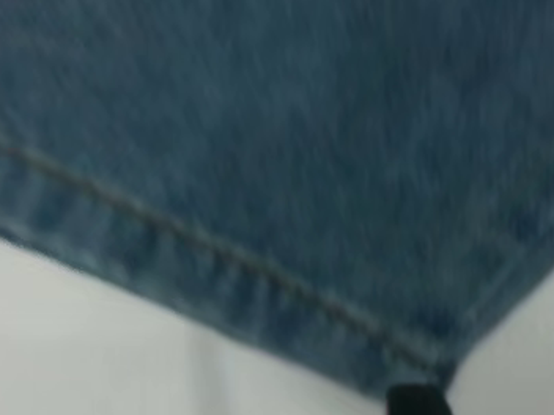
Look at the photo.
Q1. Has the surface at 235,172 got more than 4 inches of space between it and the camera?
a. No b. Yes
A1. b

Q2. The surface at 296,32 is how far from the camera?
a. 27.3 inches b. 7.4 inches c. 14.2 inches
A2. b

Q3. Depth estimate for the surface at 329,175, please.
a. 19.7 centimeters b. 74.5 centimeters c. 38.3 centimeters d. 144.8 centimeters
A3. a

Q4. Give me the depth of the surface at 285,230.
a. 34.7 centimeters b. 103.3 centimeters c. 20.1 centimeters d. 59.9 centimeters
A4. c

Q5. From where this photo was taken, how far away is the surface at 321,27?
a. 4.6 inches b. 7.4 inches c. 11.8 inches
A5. b

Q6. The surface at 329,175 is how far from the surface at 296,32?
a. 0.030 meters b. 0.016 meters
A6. a

